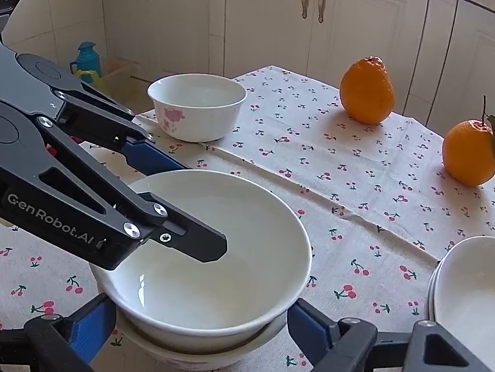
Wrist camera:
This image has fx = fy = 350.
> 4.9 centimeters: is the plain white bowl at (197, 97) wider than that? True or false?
True
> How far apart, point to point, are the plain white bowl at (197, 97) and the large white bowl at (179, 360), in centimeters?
34.3 centimeters or so.
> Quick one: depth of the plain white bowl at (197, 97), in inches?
Somewhere near 16.1 inches.
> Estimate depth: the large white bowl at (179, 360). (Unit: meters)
That's 0.136 meters.
